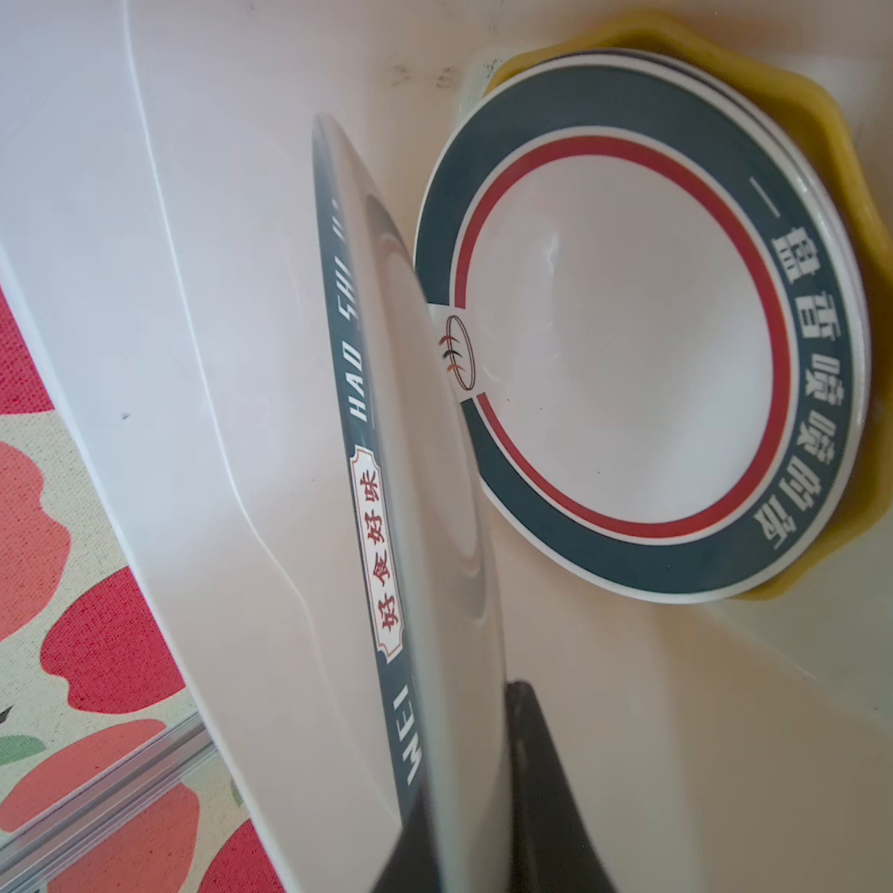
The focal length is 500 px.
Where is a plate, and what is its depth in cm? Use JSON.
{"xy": [618, 341], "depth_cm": 17.0}
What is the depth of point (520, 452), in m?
0.22
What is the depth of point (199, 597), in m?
0.21
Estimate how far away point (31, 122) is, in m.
0.14
